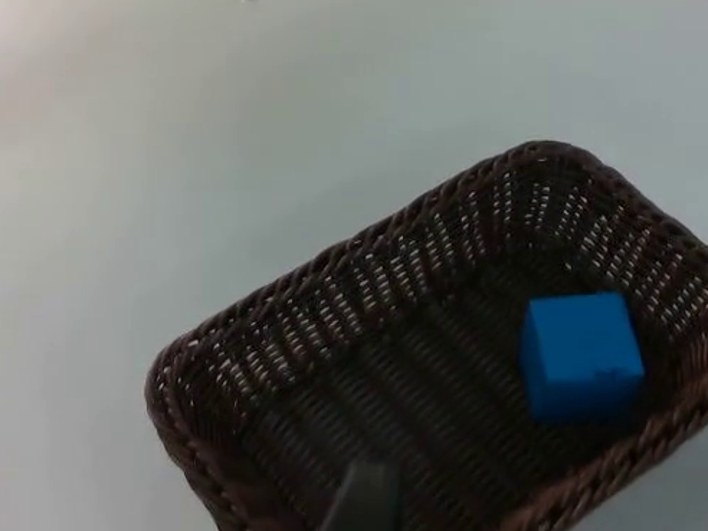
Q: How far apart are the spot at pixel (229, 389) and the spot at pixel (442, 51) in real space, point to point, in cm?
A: 33.5
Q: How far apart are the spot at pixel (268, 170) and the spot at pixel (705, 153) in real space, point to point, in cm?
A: 30.5
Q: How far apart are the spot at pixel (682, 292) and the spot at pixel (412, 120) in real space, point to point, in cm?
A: 23.8
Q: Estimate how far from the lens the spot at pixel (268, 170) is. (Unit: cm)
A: 61.0
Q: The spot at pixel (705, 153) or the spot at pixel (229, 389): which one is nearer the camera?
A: spot at pixel (229, 389)
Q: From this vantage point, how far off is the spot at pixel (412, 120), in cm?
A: 63.6
